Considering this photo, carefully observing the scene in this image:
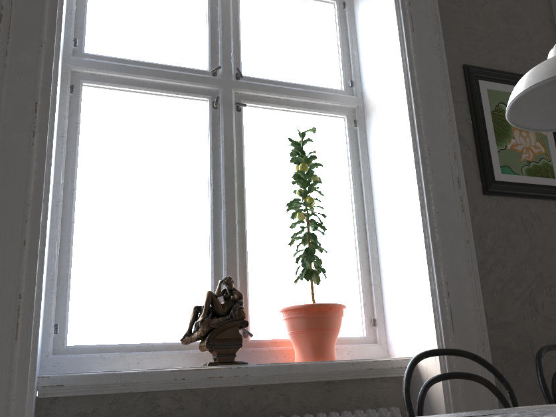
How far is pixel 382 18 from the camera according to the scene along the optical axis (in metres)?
2.68

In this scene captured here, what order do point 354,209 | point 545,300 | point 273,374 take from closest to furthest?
point 273,374 → point 545,300 → point 354,209

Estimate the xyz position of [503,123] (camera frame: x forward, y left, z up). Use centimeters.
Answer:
(258, -101, 38)

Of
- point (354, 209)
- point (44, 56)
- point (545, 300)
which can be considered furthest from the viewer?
point (354, 209)

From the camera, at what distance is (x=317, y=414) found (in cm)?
209

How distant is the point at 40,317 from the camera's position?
5.69ft

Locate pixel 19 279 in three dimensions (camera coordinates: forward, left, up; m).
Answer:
(1.72, 0.74, -0.20)

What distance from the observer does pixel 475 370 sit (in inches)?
84.3

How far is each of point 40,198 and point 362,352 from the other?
54.7 inches

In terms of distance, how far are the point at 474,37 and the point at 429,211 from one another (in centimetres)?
96

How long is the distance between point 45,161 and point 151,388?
2.64 feet

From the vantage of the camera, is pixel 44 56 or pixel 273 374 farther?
pixel 273 374

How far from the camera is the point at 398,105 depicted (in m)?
2.50

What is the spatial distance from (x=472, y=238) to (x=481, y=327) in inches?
13.6

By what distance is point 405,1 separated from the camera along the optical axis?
2571 millimetres

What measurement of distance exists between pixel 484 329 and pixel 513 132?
925 millimetres

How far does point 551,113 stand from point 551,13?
1657mm

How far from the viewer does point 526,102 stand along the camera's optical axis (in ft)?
5.11

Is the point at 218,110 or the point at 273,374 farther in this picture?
the point at 218,110

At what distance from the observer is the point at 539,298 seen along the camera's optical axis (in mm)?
2373

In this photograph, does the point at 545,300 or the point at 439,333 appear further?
the point at 545,300

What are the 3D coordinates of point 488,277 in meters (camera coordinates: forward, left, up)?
(2.32, -0.84, -0.28)

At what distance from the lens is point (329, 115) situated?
2786 mm
